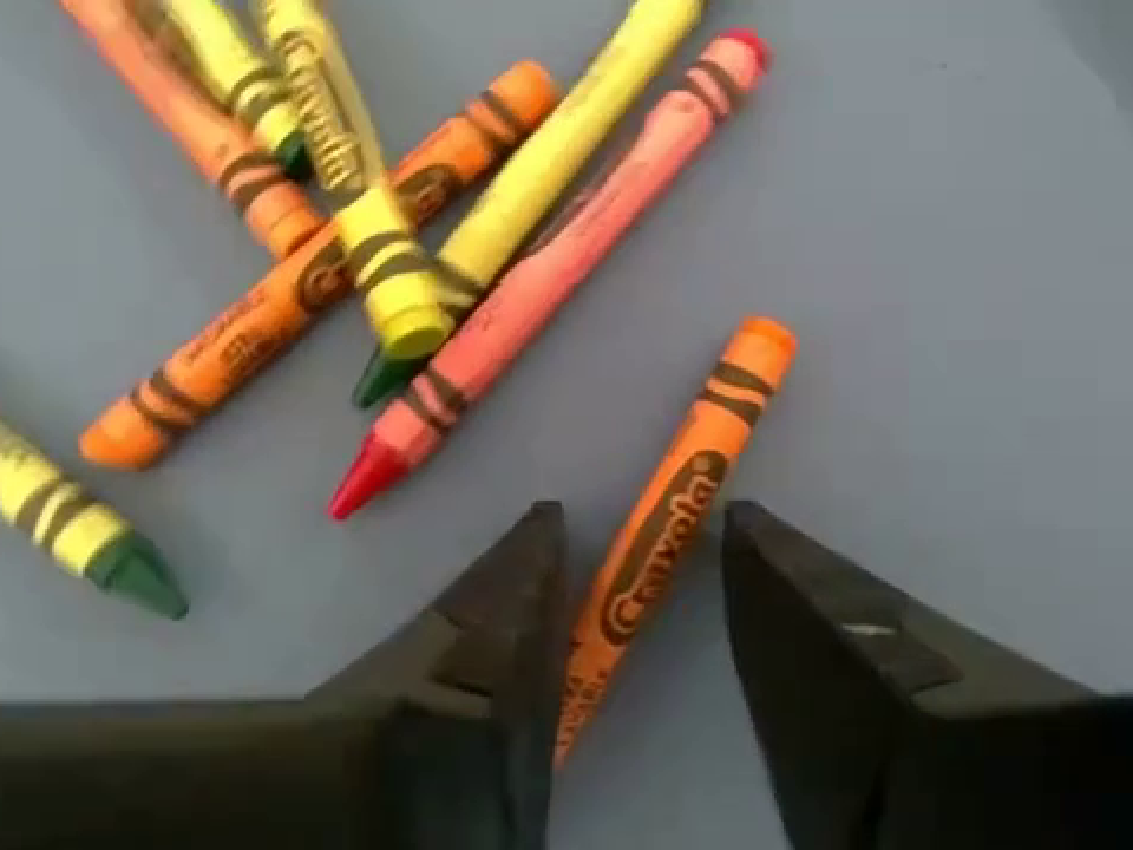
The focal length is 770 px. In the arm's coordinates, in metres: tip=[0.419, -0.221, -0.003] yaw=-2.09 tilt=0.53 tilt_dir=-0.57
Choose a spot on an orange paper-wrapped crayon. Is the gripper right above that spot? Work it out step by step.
Orange paper-wrapped crayon: at (666, 541)
Where the gripper would land: (643, 554)
Gap right in the image ≈ 0.003 m
Gap up in the image ≈ 0.001 m
Image right, in the arm's axes = (cos(yaw), sin(yaw)) = (cos(-2.09), sin(-2.09)) = (-0.496, -0.868)
Image up, in the arm's axes = (-sin(yaw), cos(yaw)) = (0.868, -0.496)
Move = gap right × image right + gap up × image up = 0.003 × (-0.496, -0.868) + 0.001 × (0.868, -0.496) = (-0.001, -0.003) m
Goal = tip + move = (0.419, -0.221) + (-0.001, -0.003) = (0.418, -0.224) m
Distance to move = √((-0.001)² + (-0.003)²) = 0.003 m
Lined up (within 0.02 m)? 0.003 < 0.02, so yes
